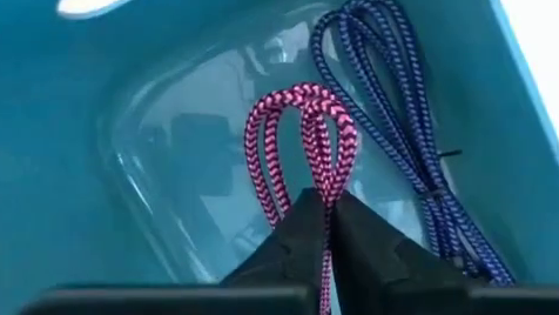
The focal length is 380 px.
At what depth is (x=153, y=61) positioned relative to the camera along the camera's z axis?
0.453 feet

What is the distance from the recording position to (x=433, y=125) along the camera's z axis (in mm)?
142

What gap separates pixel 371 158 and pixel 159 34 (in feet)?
0.291

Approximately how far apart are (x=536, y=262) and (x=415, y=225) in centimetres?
4.2

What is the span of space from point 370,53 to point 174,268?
4.46 inches

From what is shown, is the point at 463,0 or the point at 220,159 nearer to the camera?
the point at 463,0

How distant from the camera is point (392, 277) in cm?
6.1

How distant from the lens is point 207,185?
15.1cm

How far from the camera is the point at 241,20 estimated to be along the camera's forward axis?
0.137 metres

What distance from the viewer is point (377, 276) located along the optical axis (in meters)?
0.065

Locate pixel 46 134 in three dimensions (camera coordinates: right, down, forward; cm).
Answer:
(-7.1, -0.7, 11.8)

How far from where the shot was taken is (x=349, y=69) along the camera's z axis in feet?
0.459

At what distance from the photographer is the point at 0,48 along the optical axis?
0.284 feet

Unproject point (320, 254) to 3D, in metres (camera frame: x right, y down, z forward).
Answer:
(0.007, 0.017, 0.070)

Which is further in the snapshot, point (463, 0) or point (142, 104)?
point (142, 104)

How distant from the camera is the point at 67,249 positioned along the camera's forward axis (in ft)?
0.382

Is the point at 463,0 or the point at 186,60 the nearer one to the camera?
the point at 463,0

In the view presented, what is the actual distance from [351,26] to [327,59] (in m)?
0.015

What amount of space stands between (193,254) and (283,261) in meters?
0.099

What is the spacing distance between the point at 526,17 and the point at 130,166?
16.3 cm

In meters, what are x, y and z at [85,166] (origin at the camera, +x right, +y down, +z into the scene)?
(-0.068, 0.003, 0.135)
